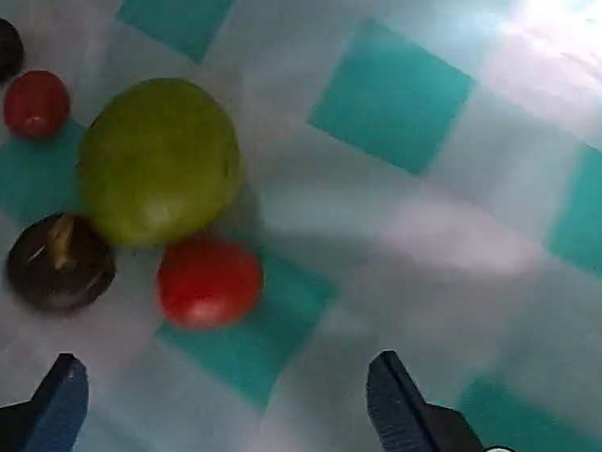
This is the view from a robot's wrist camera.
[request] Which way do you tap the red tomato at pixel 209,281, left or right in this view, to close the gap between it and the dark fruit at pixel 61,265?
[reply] Left
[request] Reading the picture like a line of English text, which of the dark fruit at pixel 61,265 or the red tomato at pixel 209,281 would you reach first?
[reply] The dark fruit
